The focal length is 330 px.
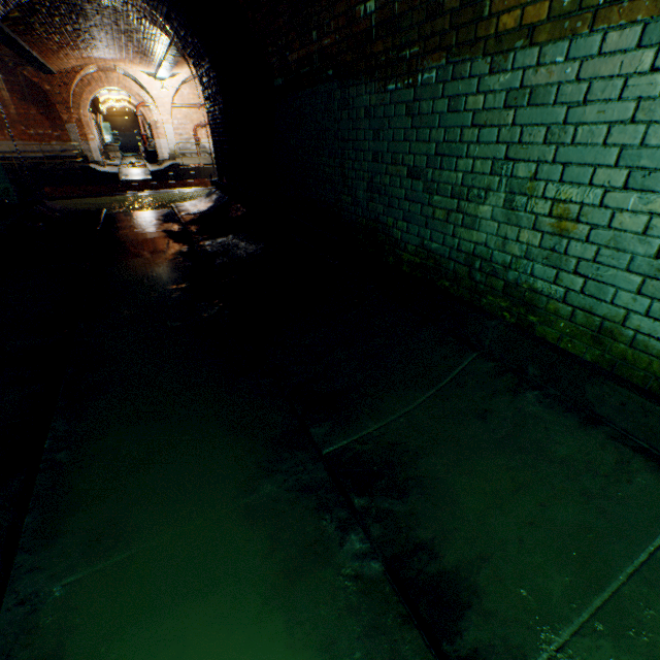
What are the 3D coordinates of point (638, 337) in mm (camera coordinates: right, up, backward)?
(1598, -40, -1707)

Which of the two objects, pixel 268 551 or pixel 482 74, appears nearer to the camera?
pixel 268 551

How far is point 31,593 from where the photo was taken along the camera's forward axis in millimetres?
1566

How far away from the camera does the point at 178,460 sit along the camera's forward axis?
7.23ft

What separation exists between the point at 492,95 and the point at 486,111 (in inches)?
3.5

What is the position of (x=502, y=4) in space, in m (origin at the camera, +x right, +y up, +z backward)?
(0.98, 1.84, -1.87)

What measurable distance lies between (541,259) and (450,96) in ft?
4.34

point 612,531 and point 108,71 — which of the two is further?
point 108,71

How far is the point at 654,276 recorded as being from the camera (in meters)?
1.59

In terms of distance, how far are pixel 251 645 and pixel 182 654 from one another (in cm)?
28

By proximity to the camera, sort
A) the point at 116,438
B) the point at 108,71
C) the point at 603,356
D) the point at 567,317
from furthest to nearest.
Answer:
the point at 108,71 > the point at 116,438 > the point at 567,317 > the point at 603,356

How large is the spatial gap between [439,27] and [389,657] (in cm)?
357

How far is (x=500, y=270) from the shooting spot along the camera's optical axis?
7.60 ft

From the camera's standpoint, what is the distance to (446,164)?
2504mm

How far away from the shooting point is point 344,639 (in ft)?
4.66

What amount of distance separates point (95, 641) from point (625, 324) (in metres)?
2.93

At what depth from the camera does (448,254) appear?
2.71 metres

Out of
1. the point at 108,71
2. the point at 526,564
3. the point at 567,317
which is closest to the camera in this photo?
the point at 526,564

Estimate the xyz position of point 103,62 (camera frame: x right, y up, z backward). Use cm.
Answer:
(-1109, 1311, -1617)

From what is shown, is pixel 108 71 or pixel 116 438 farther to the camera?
pixel 108 71

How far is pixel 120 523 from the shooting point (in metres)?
1.85

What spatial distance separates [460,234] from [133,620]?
2975mm

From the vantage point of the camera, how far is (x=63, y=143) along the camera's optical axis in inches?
733
